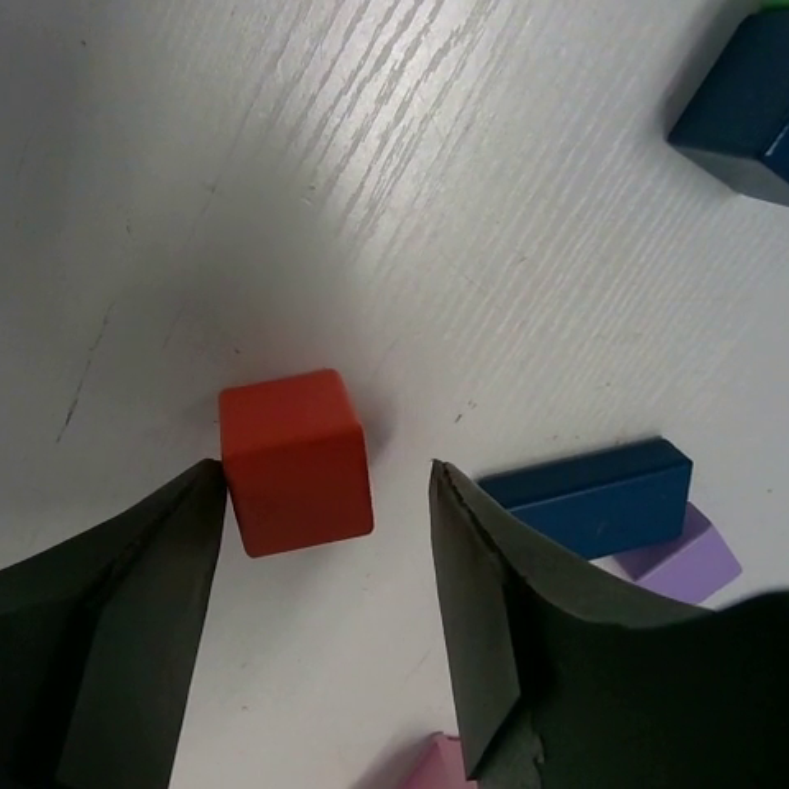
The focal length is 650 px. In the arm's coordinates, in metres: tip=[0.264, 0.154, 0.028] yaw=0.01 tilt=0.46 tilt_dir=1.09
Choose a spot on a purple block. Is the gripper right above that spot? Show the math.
Purple block: pixel (686, 567)
Where the gripper would land: (325, 475)
Gap right in the image ≈ 0.115 m
Gap up in the image ≈ -0.054 m
Image right, in the arm's axes = (cos(yaw), sin(yaw)) = (cos(0.01), sin(0.01)) = (1.000, 0.010)
Image up, in the arm's axes = (-sin(yaw), cos(yaw)) = (-0.010, 1.000)
Move = gap right · image right + gap up · image up = 0.115 · (1.000, 0.010) + (-0.054) · (-0.010, 1.000) = (0.116, -0.053) m
Target = tip + move = (0.264, 0.154) + (0.116, -0.053) = (0.380, 0.101) m
Distance to move = √(0.116² + (-0.053)²) = 0.128 m
Lined up (within 0.02 m)? 0.128 ≥ 0.02, so no
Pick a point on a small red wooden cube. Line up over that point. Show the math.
Small red wooden cube: pixel (291, 431)
Where the gripper would land: (325, 475)
Gap right in the image ≈ -0.008 m
Gap up in the image ≈ 0.017 m
Image right, in the arm's axes = (cos(yaw), sin(yaw)) = (cos(0.01), sin(0.01)) = (1.000, 0.010)
Image up, in the arm's axes = (-sin(yaw), cos(yaw)) = (-0.010, 1.000)
Move = gap right · image right + gap up · image up = -0.008 · (1.000, 0.010) + 0.017 · (-0.010, 1.000) = (-0.008, 0.017) m
Target = tip + move = (0.264, 0.154) + (-0.008, 0.017) = (0.256, 0.171) m
Distance to move = √((-0.008)² + 0.017²) = 0.019 m
Lined up to begin with (within 0.02 m)? 0.019 < 0.02, so yes
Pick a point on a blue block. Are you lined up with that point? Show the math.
Blue block: pixel (609, 502)
Where the gripper would land: (325, 475)
Gap right in the image ≈ 0.082 m
Gap up in the image ≈ -0.024 m
Image right, in the arm's axes = (cos(yaw), sin(yaw)) = (cos(0.01), sin(0.01)) = (1.000, 0.010)
Image up, in the arm's axes = (-sin(yaw), cos(yaw)) = (-0.010, 1.000)
Move = gap right · image right + gap up · image up = 0.082 · (1.000, 0.010) + (-0.024) · (-0.010, 1.000) = (0.082, -0.023) m
Target = tip + move = (0.264, 0.154) + (0.082, -0.023) = (0.346, 0.131) m
Distance to move = √(0.082² + (-0.023)²) = 0.085 m
Lined up (within 0.02 m)? 0.085 ≥ 0.02, so no
